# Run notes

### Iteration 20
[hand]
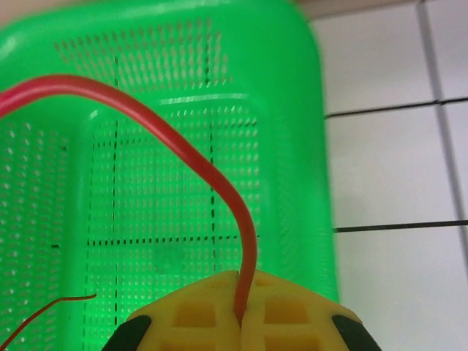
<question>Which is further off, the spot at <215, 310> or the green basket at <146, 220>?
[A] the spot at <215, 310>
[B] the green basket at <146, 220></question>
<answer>B</answer>
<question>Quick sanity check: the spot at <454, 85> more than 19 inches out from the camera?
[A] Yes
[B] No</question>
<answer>B</answer>

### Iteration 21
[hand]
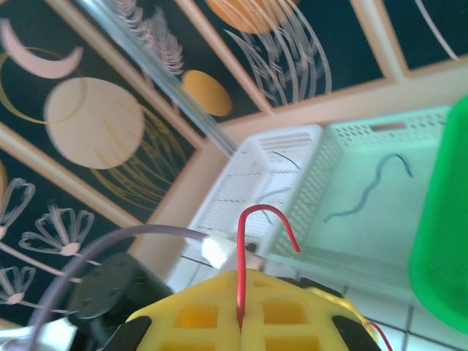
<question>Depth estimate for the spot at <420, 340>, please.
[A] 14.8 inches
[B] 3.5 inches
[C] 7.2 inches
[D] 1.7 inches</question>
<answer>A</answer>
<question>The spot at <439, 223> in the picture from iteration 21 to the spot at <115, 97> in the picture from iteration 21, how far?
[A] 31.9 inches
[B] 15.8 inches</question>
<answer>A</answer>

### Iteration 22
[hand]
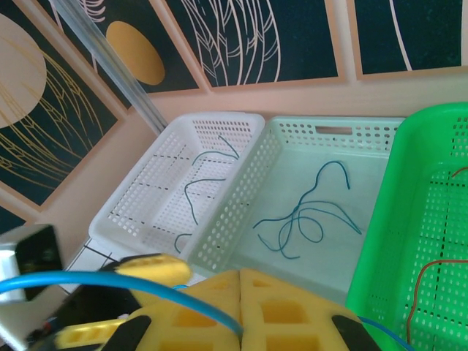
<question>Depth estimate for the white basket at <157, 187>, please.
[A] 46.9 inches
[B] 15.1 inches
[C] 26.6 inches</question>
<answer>C</answer>
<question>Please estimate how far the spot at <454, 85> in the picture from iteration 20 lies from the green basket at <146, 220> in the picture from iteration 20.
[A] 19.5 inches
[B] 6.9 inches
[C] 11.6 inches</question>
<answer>C</answer>
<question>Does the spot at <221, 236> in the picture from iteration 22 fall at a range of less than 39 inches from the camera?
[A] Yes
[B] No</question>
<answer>A</answer>
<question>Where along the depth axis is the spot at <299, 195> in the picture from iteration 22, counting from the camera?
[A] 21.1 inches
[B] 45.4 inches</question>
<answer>A</answer>
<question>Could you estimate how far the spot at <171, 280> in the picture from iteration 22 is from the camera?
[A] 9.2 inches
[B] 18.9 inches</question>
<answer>A</answer>
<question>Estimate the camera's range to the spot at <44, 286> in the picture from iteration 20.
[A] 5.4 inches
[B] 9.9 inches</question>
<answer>B</answer>
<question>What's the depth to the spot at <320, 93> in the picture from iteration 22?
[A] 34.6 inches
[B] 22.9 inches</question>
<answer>B</answer>
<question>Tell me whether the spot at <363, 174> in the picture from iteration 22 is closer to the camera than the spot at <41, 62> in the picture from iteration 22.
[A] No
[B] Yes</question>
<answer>B</answer>
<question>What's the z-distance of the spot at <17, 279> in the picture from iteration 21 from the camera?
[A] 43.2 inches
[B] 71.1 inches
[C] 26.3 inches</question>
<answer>C</answer>
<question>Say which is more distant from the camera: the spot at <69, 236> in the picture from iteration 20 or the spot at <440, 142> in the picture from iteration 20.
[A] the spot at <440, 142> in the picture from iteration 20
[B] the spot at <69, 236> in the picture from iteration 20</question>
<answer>B</answer>
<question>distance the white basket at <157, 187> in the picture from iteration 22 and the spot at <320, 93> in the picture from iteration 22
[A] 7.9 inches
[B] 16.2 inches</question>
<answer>B</answer>
